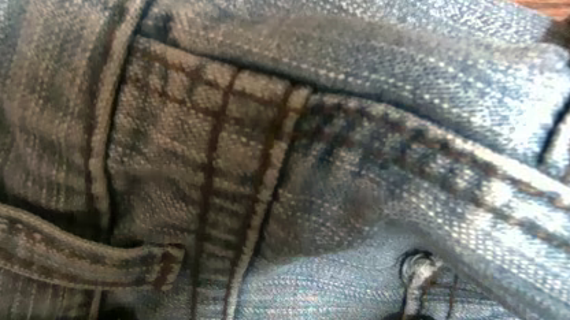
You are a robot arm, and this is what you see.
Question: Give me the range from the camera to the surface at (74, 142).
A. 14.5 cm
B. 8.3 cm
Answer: B. 8.3 cm

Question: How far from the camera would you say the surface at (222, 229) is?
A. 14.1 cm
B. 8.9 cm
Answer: B. 8.9 cm

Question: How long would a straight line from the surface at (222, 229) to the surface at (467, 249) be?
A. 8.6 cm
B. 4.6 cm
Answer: B. 4.6 cm

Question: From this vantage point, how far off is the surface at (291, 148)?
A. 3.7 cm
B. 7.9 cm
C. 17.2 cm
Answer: B. 7.9 cm

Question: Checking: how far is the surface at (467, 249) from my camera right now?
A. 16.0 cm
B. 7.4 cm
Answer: B. 7.4 cm

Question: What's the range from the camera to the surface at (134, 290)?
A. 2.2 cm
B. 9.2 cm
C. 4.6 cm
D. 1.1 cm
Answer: B. 9.2 cm

